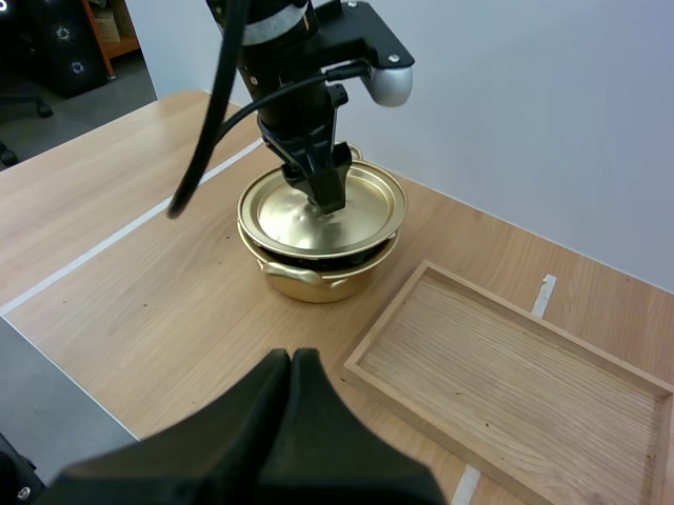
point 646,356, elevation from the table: 0.0 cm
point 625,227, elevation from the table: 5.7 cm
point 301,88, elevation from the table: 22.4 cm
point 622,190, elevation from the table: 9.9 cm
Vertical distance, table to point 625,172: 11.9 cm
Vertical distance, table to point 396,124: 7.4 cm
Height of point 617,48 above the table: 22.6 cm
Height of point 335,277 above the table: 6.8 cm
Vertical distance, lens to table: 35.1 cm
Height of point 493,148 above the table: 9.1 cm
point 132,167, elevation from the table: 0.0 cm
